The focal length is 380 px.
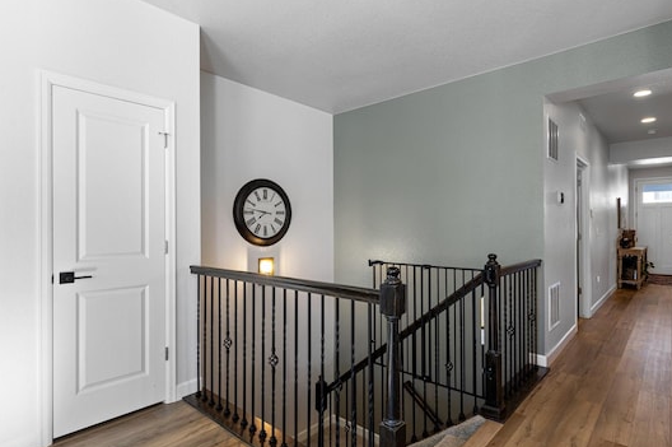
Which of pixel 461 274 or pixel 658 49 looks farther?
pixel 461 274

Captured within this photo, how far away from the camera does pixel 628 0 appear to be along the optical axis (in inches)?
92.9

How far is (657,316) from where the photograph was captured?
184 inches

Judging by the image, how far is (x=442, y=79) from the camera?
377cm

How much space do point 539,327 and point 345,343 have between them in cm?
242

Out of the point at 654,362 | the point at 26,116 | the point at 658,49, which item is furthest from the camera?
the point at 654,362

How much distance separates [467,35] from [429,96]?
44.6 inches

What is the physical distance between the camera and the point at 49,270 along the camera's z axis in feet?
7.39

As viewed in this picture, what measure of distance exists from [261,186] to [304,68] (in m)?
1.31

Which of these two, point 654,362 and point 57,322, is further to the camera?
point 654,362

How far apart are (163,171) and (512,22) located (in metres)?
2.72

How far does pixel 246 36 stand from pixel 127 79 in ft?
3.17

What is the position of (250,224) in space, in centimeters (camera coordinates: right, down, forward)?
(-89, 1, 406)

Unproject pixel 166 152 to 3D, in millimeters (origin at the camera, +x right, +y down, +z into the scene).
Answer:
(-1173, -498, 2720)

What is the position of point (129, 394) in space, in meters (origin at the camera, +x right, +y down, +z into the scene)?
(-1.32, 1.10, 2.53)

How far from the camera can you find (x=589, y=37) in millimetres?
2854

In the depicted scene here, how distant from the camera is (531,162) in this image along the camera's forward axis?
3.28 metres

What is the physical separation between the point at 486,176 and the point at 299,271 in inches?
94.5

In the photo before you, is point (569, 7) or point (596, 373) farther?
point (596, 373)

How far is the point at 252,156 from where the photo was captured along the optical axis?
4.14 metres

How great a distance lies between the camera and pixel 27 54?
7.27 feet

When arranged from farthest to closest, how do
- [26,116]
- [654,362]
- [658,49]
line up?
[654,362]
[658,49]
[26,116]

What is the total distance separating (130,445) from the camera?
86.9 inches
